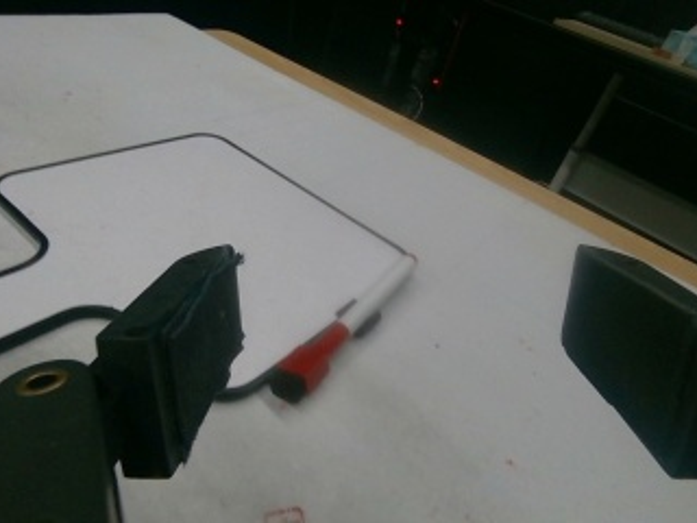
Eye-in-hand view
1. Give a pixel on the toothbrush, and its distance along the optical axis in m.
I don't see a toothbrush.
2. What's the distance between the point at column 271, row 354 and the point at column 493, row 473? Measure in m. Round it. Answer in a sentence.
The direct distance between the point at column 271, row 354 and the point at column 493, row 473 works out to 0.11 meters.
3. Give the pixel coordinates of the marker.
column 362, row 312
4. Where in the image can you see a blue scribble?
I don't see any blue scribble in this image.
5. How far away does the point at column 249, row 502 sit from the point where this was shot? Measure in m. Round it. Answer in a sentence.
Measured from the camera, the point at column 249, row 502 is 0.17 meters away.
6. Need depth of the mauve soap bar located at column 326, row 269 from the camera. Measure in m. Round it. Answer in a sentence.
I can't see the mauve soap bar here.
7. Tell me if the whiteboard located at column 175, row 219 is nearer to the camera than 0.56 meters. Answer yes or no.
Yes
